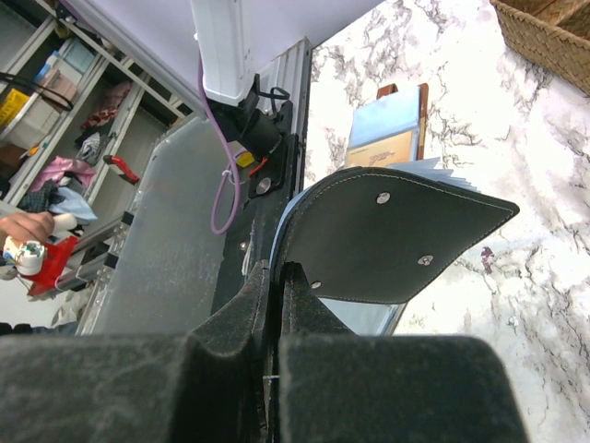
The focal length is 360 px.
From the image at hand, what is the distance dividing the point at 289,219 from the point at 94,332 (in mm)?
753

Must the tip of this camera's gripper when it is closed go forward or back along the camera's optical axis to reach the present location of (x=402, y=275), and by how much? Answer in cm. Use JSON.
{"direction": "forward", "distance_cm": 5.0}

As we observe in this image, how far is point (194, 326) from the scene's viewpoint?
0.516 meters

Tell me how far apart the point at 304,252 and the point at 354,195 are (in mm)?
32

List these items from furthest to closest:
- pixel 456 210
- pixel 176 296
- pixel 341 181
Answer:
pixel 176 296, pixel 456 210, pixel 341 181

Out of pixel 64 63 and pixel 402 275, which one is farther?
pixel 64 63

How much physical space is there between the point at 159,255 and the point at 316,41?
54.3 centimetres

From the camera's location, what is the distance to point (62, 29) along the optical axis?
230.1 centimetres

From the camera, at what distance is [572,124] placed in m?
0.310

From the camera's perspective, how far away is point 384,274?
19.4 centimetres

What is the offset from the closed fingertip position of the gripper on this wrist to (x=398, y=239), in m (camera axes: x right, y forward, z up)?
(0.055, 0.028, 0.012)

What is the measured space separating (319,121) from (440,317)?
36.9cm

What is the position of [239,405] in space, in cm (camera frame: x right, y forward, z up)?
(-1.0, 6.4, -3.2)

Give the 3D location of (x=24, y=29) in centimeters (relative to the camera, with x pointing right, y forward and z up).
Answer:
(-169.6, 221.8, 120.8)

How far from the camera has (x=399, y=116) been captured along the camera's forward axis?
0.437m

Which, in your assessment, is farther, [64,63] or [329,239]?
[64,63]

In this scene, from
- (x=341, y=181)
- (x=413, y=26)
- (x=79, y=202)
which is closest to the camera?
(x=341, y=181)

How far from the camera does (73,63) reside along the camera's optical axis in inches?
90.88

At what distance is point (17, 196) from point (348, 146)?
1.972m

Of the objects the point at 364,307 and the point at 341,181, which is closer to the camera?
the point at 341,181

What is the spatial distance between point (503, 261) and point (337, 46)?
508mm

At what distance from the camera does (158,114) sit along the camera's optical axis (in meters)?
2.941

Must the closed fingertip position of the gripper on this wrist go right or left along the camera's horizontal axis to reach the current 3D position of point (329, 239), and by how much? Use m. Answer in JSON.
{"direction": "right", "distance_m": 0.020}

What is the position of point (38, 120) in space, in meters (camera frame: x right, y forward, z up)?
(-1.437, 1.975, 0.573)

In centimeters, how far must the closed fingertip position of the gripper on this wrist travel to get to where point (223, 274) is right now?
39.9

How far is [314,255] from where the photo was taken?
161 mm

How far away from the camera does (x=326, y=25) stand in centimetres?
72.3
